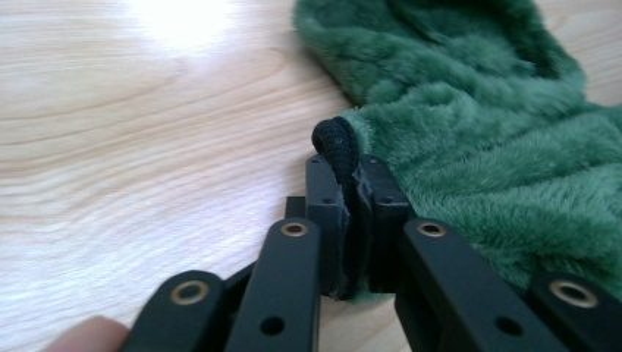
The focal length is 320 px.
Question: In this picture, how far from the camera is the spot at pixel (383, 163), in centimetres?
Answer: 9.3 centimetres

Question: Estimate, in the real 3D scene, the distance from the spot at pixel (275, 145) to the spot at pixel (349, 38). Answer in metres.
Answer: 0.050 metres

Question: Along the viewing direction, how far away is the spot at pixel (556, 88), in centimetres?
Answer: 13.6 centimetres

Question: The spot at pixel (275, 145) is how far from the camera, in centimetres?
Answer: 11.8 centimetres

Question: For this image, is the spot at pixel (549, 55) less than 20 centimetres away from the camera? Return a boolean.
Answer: true

